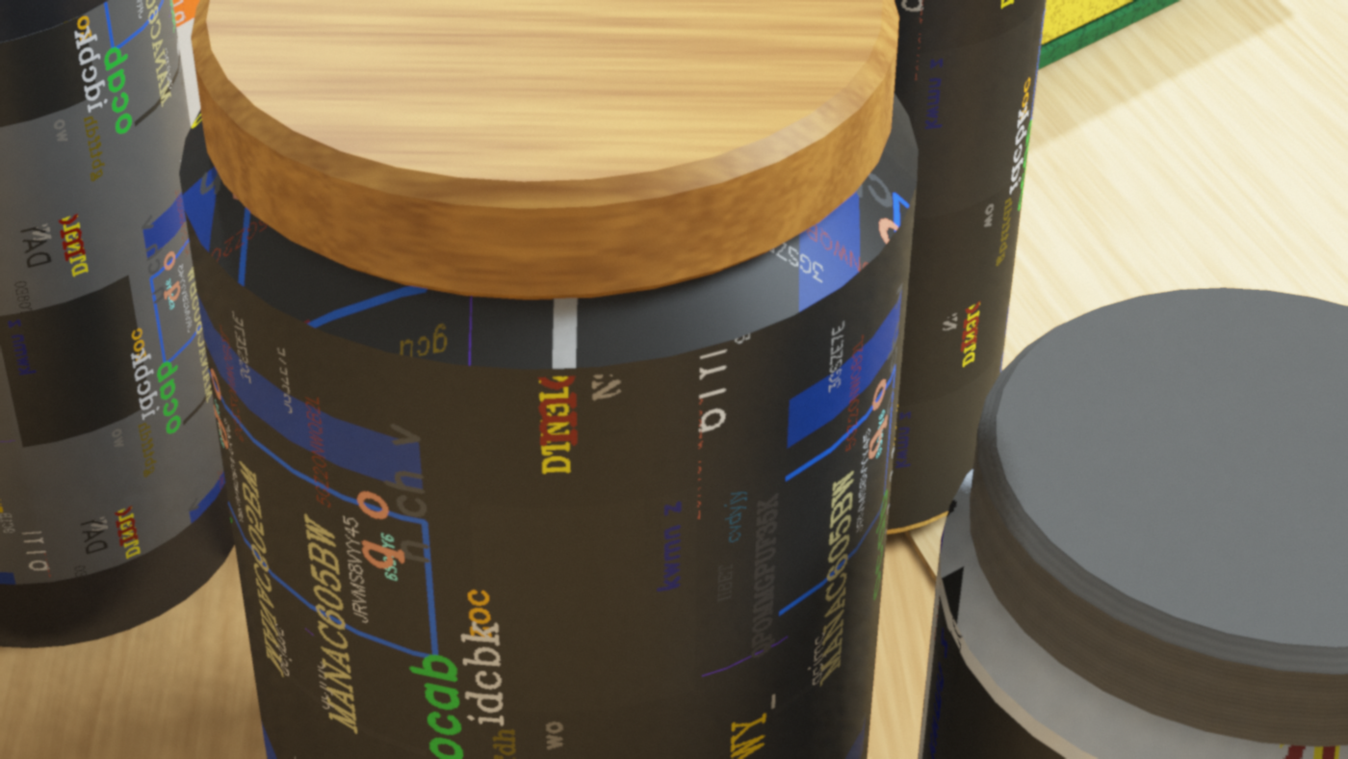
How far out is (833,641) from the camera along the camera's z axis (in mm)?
292

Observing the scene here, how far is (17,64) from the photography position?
32.5cm

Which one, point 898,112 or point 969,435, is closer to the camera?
point 898,112

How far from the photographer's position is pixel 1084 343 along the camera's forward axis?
281 millimetres

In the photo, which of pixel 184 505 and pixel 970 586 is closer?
pixel 970 586

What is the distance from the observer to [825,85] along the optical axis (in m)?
0.249

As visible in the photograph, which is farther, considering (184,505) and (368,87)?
(184,505)

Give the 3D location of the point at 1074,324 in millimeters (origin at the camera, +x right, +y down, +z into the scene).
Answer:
(49, -7, 284)

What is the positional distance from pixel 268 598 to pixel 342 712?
1.7 cm

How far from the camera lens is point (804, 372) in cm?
25.7

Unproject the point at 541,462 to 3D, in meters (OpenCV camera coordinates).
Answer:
(-0.014, 0.009, 0.250)

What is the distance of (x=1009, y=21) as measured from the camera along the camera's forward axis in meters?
0.350

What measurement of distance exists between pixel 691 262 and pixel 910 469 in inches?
6.42

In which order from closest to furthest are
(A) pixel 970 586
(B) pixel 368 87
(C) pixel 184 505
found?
(B) pixel 368 87 < (A) pixel 970 586 < (C) pixel 184 505

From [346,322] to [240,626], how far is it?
0.161 metres

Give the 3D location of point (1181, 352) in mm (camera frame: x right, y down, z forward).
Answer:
(62, -3, 279)

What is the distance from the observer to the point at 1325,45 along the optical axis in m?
0.551

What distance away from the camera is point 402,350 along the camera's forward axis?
9.61 inches

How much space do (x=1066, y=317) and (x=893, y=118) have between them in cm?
19.6

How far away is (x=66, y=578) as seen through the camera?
38.2 cm

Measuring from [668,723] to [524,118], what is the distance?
0.261 ft

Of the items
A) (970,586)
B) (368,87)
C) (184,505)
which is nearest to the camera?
(368,87)

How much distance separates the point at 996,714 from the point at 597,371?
0.210 ft
